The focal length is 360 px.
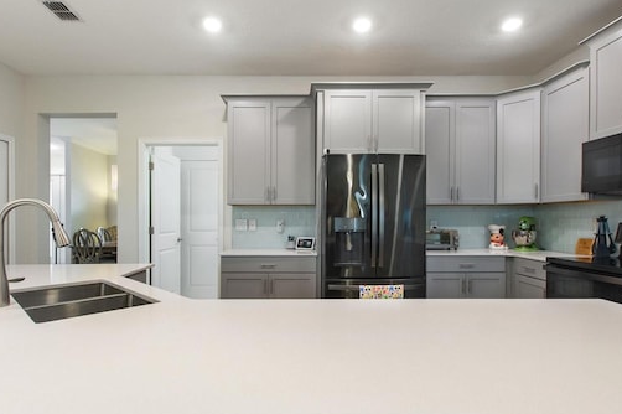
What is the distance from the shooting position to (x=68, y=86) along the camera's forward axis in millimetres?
4018

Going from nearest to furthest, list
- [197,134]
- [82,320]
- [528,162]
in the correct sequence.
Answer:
[82,320] → [528,162] → [197,134]

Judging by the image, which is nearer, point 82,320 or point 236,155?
point 82,320

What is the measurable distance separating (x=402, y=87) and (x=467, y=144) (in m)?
0.89

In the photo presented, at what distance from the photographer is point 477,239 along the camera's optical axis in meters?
3.78

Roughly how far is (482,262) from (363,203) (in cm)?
126

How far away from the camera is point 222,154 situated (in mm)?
3897

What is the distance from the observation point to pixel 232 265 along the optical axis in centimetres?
327

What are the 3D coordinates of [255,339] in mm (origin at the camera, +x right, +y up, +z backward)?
(-140, -337, -907)

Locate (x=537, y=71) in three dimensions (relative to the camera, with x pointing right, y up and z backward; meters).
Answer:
(2.36, 1.41, -3.74)

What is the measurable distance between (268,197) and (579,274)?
2613mm

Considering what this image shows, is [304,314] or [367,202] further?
[367,202]

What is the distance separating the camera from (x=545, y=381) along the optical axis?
634 millimetres

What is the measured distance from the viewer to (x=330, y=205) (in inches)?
119

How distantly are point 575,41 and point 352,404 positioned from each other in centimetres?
385

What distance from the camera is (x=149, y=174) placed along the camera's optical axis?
13.2 ft

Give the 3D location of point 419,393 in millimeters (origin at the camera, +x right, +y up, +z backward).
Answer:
(185, -318, -595)

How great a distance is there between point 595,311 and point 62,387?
1481 millimetres

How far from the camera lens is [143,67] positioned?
3765mm

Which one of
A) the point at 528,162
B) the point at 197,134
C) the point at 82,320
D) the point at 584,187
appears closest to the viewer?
the point at 82,320

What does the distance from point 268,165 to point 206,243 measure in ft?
6.36

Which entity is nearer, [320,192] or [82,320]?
[82,320]

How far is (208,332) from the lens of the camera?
952 mm
